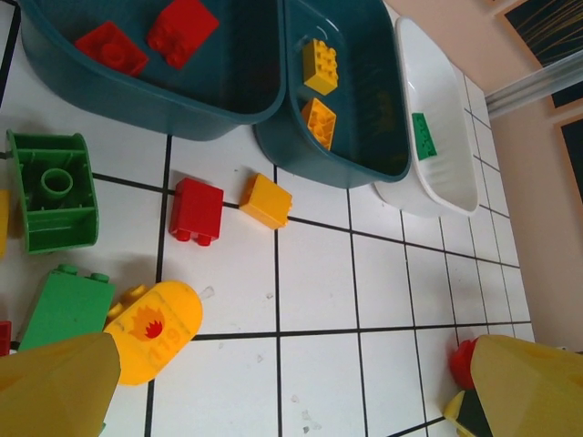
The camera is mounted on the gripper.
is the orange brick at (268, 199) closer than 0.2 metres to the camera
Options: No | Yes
No
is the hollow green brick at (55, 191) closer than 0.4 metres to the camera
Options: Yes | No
Yes
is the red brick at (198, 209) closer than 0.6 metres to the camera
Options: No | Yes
Yes
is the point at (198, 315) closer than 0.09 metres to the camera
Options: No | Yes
No
